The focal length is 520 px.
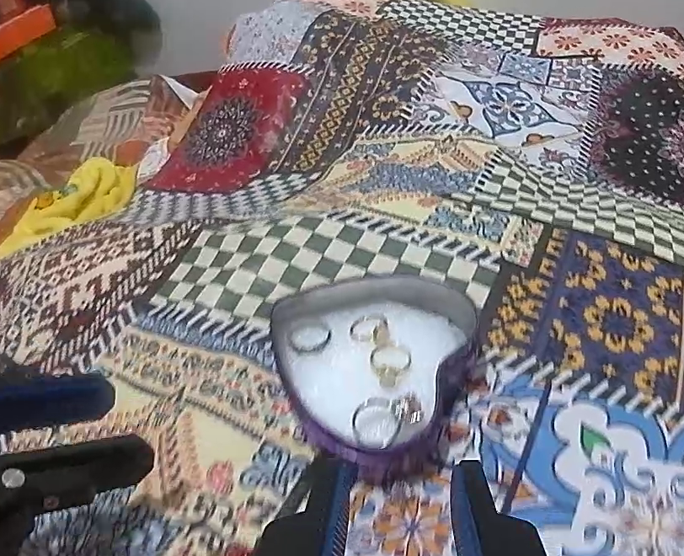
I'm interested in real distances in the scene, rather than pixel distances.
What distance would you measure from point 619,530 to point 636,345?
4.37 inches

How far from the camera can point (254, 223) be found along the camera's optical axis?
0.355 m

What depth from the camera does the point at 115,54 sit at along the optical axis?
1590 millimetres

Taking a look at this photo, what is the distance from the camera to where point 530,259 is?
0.989ft

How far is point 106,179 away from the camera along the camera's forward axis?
2.226 ft

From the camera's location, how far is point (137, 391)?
276mm

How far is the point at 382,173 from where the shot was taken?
0.478 meters

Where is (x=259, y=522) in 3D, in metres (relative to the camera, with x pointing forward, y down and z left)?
(0.200, 0.102, 0.037)

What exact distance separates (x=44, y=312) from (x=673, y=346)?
411 mm

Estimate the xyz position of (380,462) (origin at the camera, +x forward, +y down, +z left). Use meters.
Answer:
(0.201, 0.075, -0.015)

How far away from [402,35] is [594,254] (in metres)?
0.494

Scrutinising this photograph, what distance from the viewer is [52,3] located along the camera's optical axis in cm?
126.9

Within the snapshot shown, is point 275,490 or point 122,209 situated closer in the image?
point 275,490

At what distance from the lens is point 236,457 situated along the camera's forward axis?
0.225 metres

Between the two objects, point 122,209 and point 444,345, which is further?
point 122,209

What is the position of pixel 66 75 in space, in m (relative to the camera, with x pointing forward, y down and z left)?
(1.411, -0.670, 0.883)

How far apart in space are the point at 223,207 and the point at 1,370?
0.278 m

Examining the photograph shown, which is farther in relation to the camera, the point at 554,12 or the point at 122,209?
the point at 554,12

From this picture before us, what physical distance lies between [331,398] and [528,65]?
2.035ft

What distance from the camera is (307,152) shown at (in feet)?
1.945

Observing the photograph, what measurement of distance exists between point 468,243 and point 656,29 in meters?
0.597

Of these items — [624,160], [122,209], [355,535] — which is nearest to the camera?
[355,535]

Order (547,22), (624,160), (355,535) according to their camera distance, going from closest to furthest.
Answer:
1. (355,535)
2. (624,160)
3. (547,22)
